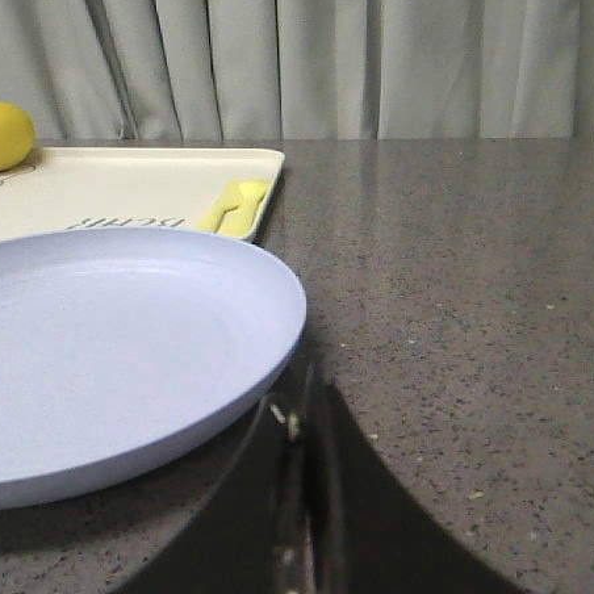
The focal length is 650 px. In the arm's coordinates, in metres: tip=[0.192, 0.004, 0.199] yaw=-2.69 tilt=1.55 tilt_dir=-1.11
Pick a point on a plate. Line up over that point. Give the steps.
Plate: pixel (74, 359)
Where the gripper would land: below the picture
Error right in the picture ≈ -0.117 m
Error up in the picture ≈ 0.179 m
Picture right, in the arm's axes = (cos(yaw), sin(yaw)) = (cos(-2.69), sin(-2.69)) = (-0.900, -0.436)
Picture up, in the arm's axes = (-sin(yaw), cos(yaw)) = (0.436, -0.900)
Move = error right × picture right + error up × picture up = -0.117 × (-0.900, -0.436) + 0.179 × (0.436, -0.900) = (0.183, -0.110) m
Goal = tip + move = (0.192, 0.004) + (0.183, -0.110) = (0.375, -0.106) m
Distance to move = √(0.183² + (-0.110)²) = 0.214 m
Lined up before the move (within 0.02 m)? 0.214 ≥ 0.02, so no
